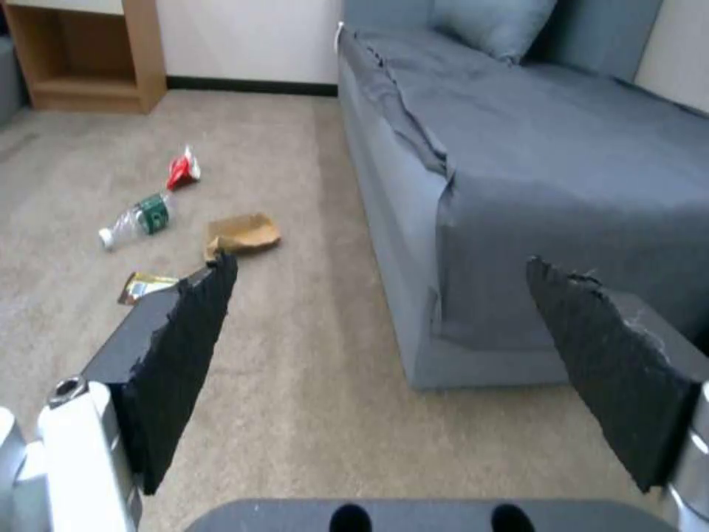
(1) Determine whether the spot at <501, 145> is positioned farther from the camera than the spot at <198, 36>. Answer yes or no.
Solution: No
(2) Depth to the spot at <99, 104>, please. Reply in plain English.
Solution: Maybe 1.41 m.
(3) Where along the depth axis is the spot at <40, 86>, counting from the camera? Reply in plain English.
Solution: Around 1.36 m.
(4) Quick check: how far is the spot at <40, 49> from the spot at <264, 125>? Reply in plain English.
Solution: Estimated: 0.87 m.
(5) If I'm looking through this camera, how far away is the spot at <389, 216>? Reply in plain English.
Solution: 0.71 m, roughly.
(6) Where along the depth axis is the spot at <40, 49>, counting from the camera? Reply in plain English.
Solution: That's 1.38 m.
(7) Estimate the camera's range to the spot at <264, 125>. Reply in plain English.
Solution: About 1.49 m.
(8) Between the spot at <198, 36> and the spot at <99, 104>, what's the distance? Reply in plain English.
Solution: About 0.49 m.
